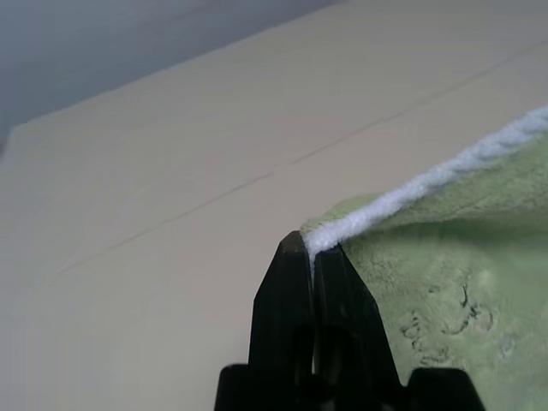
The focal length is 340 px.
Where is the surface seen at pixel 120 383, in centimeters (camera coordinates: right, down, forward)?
(-13.1, 14.8, 28.2)

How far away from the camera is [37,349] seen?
0.325 m

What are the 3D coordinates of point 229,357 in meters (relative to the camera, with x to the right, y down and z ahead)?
(-0.038, 0.123, 0.276)

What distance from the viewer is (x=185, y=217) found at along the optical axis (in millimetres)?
410

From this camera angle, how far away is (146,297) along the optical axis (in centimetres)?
33.9

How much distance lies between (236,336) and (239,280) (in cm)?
5.7

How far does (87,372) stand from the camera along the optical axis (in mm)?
296

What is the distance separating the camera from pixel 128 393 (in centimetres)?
27.5

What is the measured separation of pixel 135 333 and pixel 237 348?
0.341ft

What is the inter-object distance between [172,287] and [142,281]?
3.9cm

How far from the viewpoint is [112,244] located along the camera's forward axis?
0.400m

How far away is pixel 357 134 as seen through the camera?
437 millimetres

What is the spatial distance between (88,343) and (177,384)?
10.9 centimetres

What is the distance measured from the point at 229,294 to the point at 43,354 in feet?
0.616

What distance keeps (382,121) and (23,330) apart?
477 millimetres

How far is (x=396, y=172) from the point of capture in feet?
1.228

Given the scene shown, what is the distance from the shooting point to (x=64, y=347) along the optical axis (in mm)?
320

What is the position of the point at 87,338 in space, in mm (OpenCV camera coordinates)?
(-180, 126, 321)
